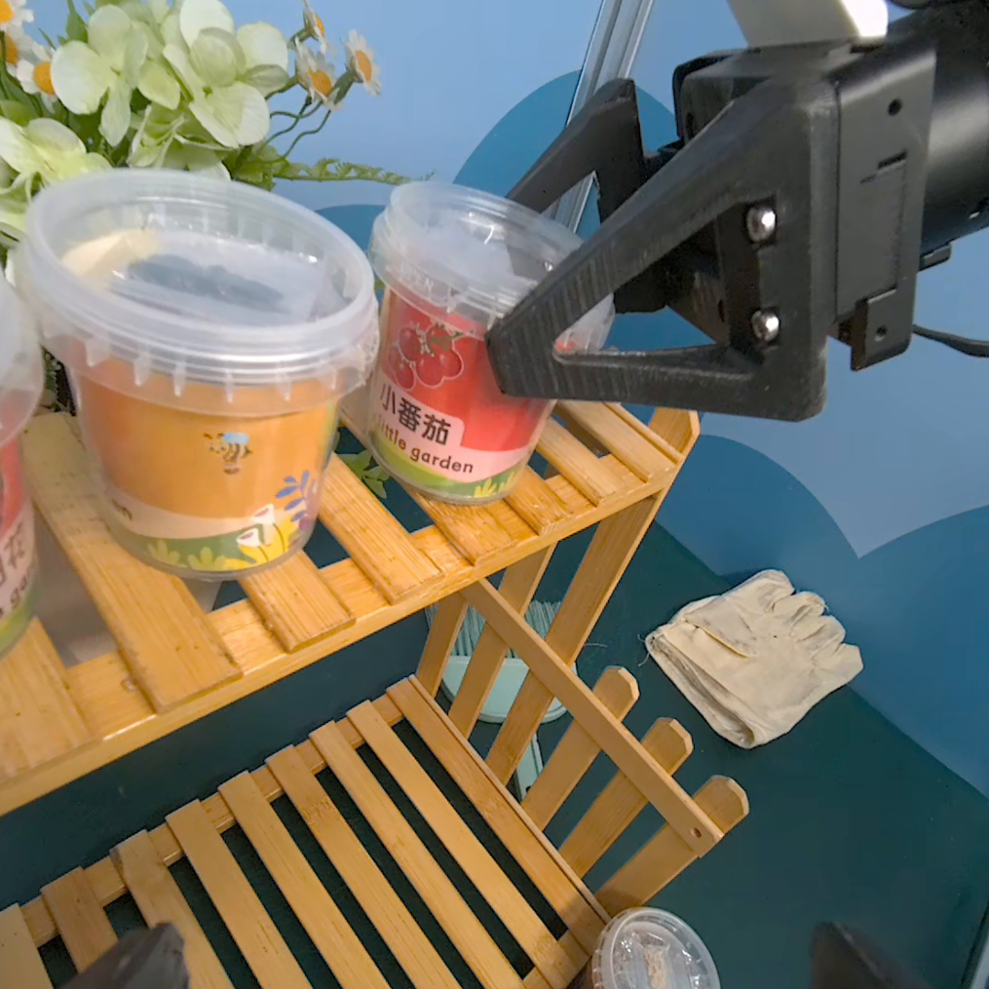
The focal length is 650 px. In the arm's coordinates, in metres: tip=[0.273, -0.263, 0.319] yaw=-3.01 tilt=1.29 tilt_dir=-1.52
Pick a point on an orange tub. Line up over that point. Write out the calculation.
Orange tub: at (203, 418)
Going straight down, the gripper lands: below the picture
Offset right in the picture ~ -0.064 m
Offset up in the picture ~ 0.078 m
Picture right, in the arm's axes = (cos(yaw), sin(yaw)) = (cos(-3.01), sin(-3.01)) = (-0.991, -0.131)
Picture up, in the arm's axes = (-sin(yaw), cos(yaw)) = (0.131, -0.991)
Move = offset right * picture right + offset up * picture up = -0.064 * (-0.991, -0.131) + 0.078 * (0.131, -0.991) = (0.074, -0.069) m
Target = tip + move = (0.273, -0.263) + (0.074, -0.069) = (0.347, -0.332) m
Length of the move = sqrt(0.074**2 + (-0.069)**2) = 0.101 m
Lined up before the move (within 0.02 m)? 0.101 >= 0.02, so no
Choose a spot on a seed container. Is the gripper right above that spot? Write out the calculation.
Seed container: at (442, 408)
Going straight down, the gripper lands: below the picture
Offset right in the picture ~ -0.016 m
Offset up in the picture ~ 0.122 m
Picture right, in the arm's axes = (cos(yaw), sin(yaw)) = (cos(-3.01), sin(-3.01)) = (-0.991, -0.131)
Picture up, in the arm's axes = (-sin(yaw), cos(yaw)) = (0.131, -0.991)
Move = offset right * picture right + offset up * picture up = -0.016 * (-0.991, -0.131) + 0.122 * (0.131, -0.991) = (0.032, -0.119) m
Target = tip + move = (0.273, -0.263) + (0.032, -0.119) = (0.305, -0.382) m
Length of the move = sqrt(0.032**2 + (-0.119)**2) = 0.123 m
Lined up (within 0.02 m)? 0.123 >= 0.02, so no
